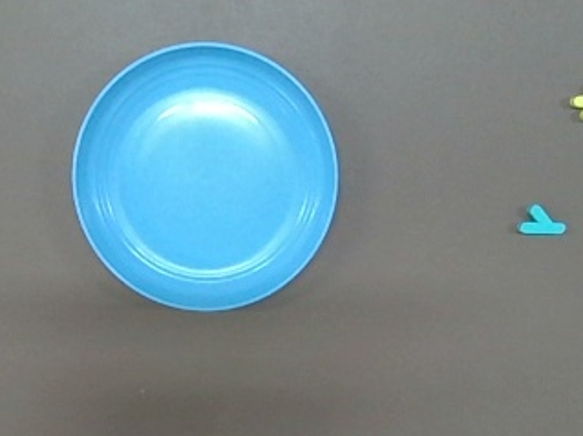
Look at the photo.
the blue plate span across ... 19.8 centimetres.
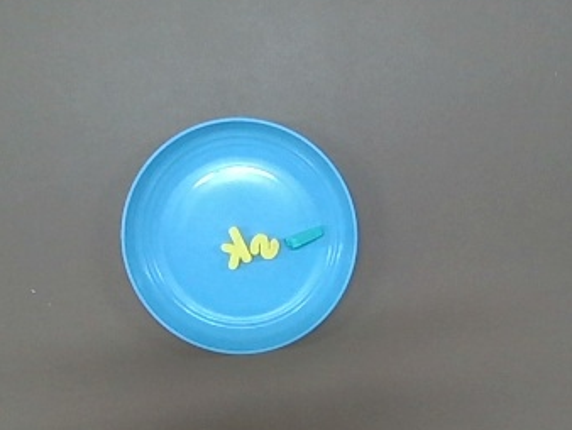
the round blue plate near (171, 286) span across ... 19.8 centimetres.
